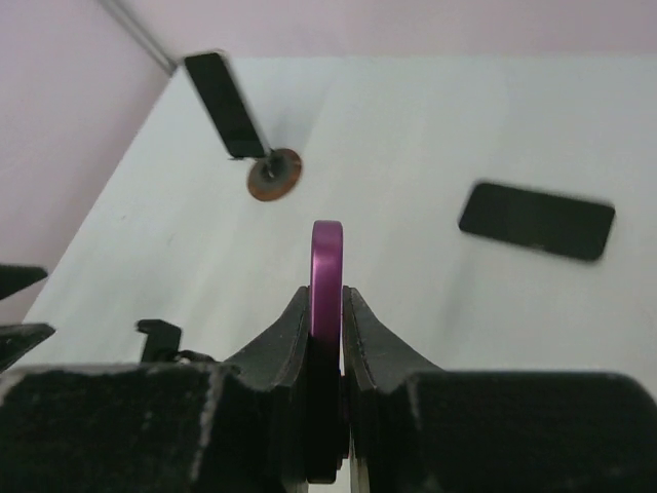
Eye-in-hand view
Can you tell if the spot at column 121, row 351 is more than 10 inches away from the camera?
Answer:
yep
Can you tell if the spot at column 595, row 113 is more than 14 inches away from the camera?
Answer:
yep
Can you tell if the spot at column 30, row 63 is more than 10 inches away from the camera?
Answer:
yep
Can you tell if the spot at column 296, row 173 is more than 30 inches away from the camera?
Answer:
nope
